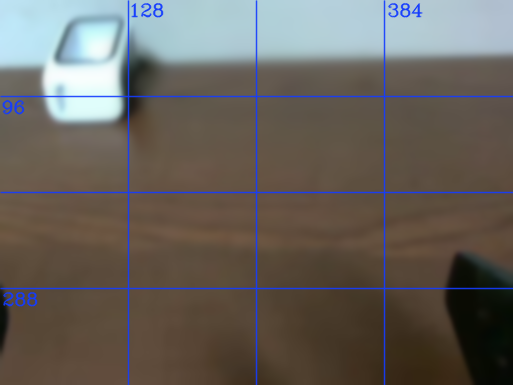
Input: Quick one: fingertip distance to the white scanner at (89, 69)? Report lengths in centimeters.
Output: 40.8 cm
